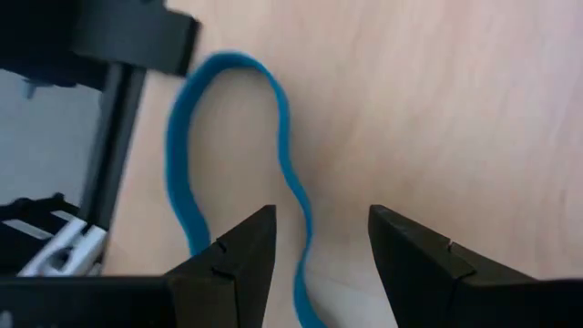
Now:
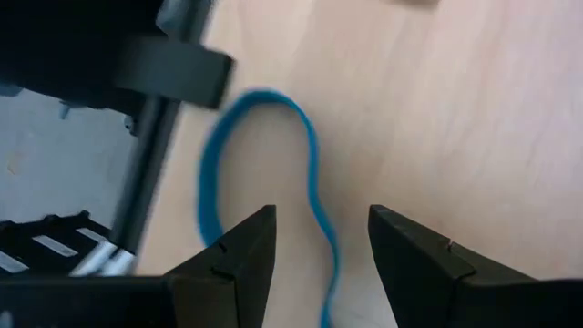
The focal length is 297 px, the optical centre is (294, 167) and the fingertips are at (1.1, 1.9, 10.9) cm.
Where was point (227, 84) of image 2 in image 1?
[193, 49]
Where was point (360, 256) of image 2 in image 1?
[331, 222]
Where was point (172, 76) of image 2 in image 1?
[135, 40]
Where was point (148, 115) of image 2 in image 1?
[111, 84]
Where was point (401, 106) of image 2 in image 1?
[371, 70]
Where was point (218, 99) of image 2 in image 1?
[185, 66]
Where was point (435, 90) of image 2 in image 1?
[406, 53]
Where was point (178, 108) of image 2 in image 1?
[144, 77]
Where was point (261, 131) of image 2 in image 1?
[231, 99]
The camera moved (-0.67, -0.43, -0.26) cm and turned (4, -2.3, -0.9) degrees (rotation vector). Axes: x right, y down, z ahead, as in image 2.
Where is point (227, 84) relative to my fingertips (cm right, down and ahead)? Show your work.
Match in image 1: (193, 49)
Lens distortion: small
With the camera's turn undone = (193, 49) rotated by (-4, 2.3, 0.9) degrees = (210, 72)
Shift in x = 210 - 227 = -17 px
Pixels from centre = 210 - 294 = -84 px
Depth = (focal length * move right - pixels from centre * move ahead) / shift = (297 * (-0.67) - (-84) * (-0.26)) / (-17) = (-198.99 - 21.84) / (-17) = -220.83 / (-17) = 13.0 cm
Right of the camera = (x - centre x) * depth / focal length = (227 - 294) * 13.0 / 297 = -2.9 cm
Down from the camera = (y - centre y) * depth / focal length = (84 - 167) * 13.0 / 297 = -3.6 cm
From the fingertips = (right, down, depth) - fingertips = (-2.9, -3.6, 13.0) - (1.1, 1.9, 10.9) = (-4.0, -5.5, 2.1) cm
Between the fingers? no
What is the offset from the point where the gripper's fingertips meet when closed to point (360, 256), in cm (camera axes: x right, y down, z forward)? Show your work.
Match in image 1: (331, 222)
Lens distortion: small
With the camera's turn undone = (331, 222) rotated by (-4, 2.3, 0.9) degrees = (343, 245)
Shift in x = 343 - 360 = -17 px
Pixels from centre = 343 - 294 = 49 px
Depth = (focal length * move right - pixels from centre * move ahead) / shift = (297 * (-0.67) - 49 * (-0.26)) / (-17) = (-198.99 - (-12.74)) / (-17) = -186.25 / (-17) = 11.0 cm
Right of the camera = (x - centre x) * depth / focal length = (360 - 294) * 11.0 / 297 = 2.4 cm
Down from the camera = (y - centre y) * depth / focal length = (256 - 167) * 11.0 / 297 = 3.3 cm
From the fingertips = (right, down, depth) - fingertips = (2.4, 3.3, 11.0) - (1.1, 1.9, 10.9) = (1.3, 1.4, 0.1) cm
Between the fingers? maybe
